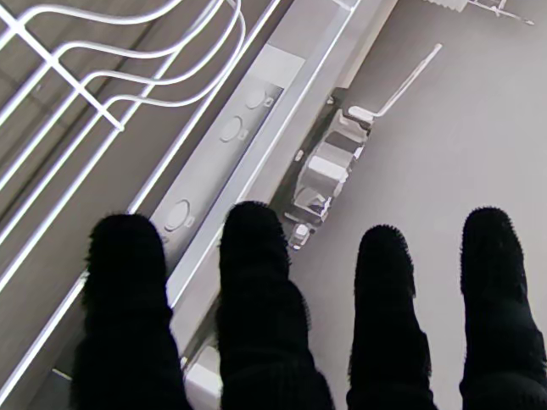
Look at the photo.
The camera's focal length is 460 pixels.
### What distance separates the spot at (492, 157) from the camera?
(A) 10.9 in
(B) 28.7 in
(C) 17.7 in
(C)

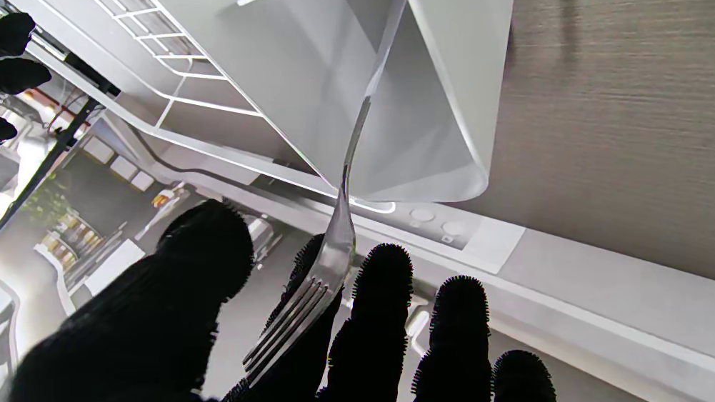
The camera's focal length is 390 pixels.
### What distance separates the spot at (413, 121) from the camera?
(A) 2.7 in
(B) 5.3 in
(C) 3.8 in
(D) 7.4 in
(B)

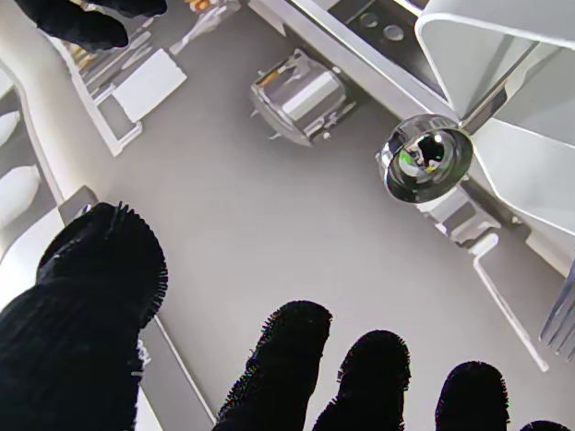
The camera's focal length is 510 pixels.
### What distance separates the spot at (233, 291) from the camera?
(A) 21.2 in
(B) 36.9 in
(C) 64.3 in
(A)

